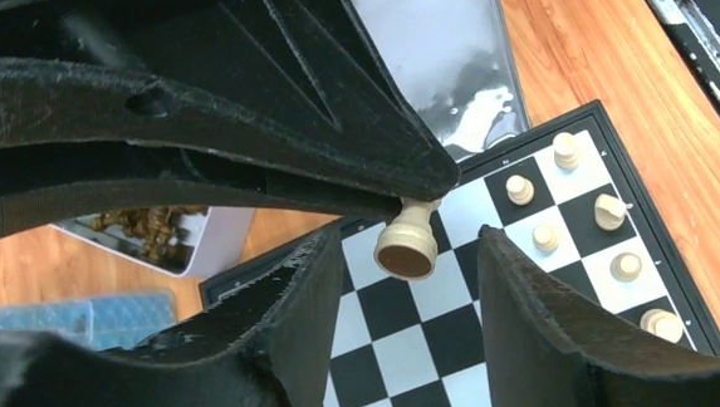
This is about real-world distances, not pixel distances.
Prompt: Quick check: how far is pixel (395, 70) from pixel (601, 204)?
Response: around 7.4 in

Prompt: Pixel (395, 70) and pixel (669, 294): which of them is farther from the lens?
Response: pixel (395, 70)

Prompt: Let me know the depth of pixel (553, 199).
Response: around 12.8 in

Prompt: Pixel (169, 30) is how far from pixel (642, 204)?
Response: around 10.9 in

Prompt: Which is the more distant of pixel (642, 204) and pixel (440, 86)?
Response: pixel (440, 86)

